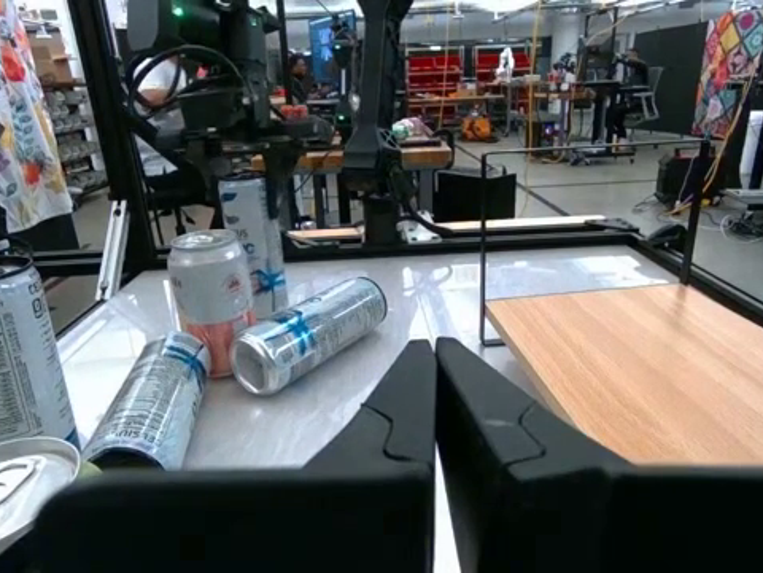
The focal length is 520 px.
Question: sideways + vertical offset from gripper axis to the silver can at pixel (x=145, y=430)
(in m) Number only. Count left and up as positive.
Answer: 0.155, -0.136

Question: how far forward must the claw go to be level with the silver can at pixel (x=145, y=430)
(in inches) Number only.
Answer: 6.6

